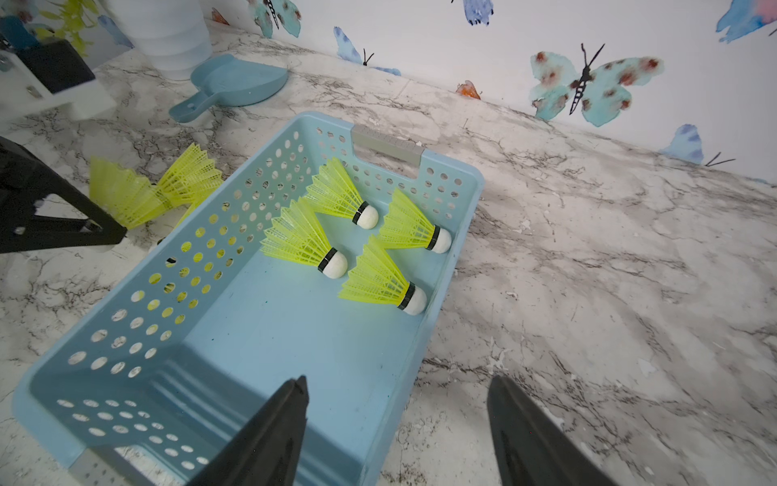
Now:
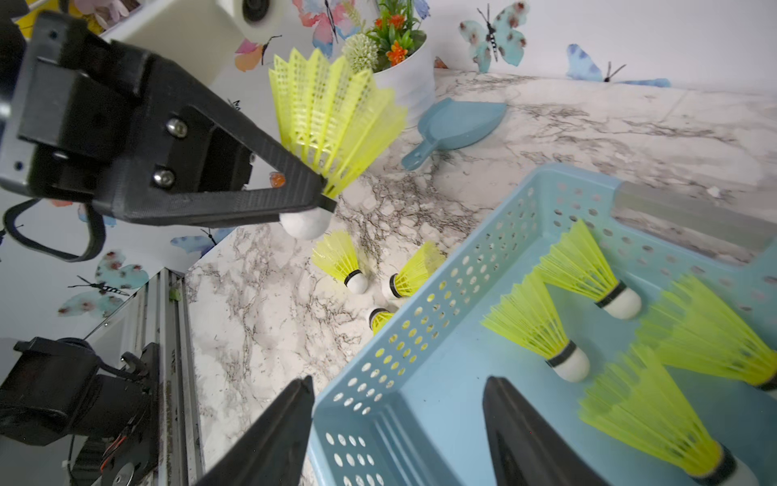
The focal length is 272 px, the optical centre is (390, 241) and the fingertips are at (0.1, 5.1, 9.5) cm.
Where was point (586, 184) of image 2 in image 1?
[333, 127]
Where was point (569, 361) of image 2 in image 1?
[331, 261]
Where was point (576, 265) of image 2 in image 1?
[333, 192]
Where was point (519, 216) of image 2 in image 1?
[290, 156]
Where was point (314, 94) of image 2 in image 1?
out of view
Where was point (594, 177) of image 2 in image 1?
[337, 122]
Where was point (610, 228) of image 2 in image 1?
[356, 164]
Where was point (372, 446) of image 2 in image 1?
[154, 408]
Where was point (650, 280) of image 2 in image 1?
[384, 200]
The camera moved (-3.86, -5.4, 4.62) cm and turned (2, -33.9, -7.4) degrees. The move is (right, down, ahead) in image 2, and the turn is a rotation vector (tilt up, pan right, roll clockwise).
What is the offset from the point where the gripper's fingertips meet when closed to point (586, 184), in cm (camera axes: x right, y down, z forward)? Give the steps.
Match in image 1: (333, 127)
Lens distortion: small
With the camera's turn undone = (333, 127) rotated by (-2, 33.9, 7.4) degrees = (516, 135)
Shift in x = 516 − 586 = -70 px
Pixels from centre = 516 − 390 = 126 px
Depth = (focal length × move right − pixels from centre × move ahead) / shift = (272 × (-3.86) − 126 × 4.62) / (-70) = (-1049.92 − 582.12) / (-70) = -1632.04 / (-70) = 23.3 cm
Right of the camera ≈ 16.8 cm
Down from the camera ≈ -4.6 cm
From the fingertips = (right, down, depth) − fingertips = (16.8, -4.6, 23.3) − (0.1, 5.1, 9.5) = (16.7, -9.7, 13.8) cm
Between the fingers? no
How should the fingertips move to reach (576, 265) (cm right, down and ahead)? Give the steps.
Match in image 1: (333, 192)
Lens distortion: small
With the camera's turn undone = (333, 192) rotated by (-2, 33.9, 7.4) degrees = (507, 203)
Shift in x = 507 − 576 = -69 px
Pixels from centre = 507 − 390 = 117 px
Depth = (focal length × move right − pixels from centre × move ahead) / shift = (272 × (-3.86) − 117 × 4.62) / (-69) = (-1049.92 − 540.54) / (-69) = -1590.46 / (-69) = 23.1 cm
Right of the camera = (x − centre x) × depth / focal length = (576 − 390) × 23.1 / 272 = 15.8 cm
Down from the camera = (y − centre y) × depth / focal length = (265 − 241) × 23.1 / 272 = 2.0 cm
From the fingertips = (right, down, depth) − fingertips = (15.8, 2.0, 23.1) − (0.1, 5.1, 9.5) = (15.7, -3.1, 13.6) cm
Between the fingers? no
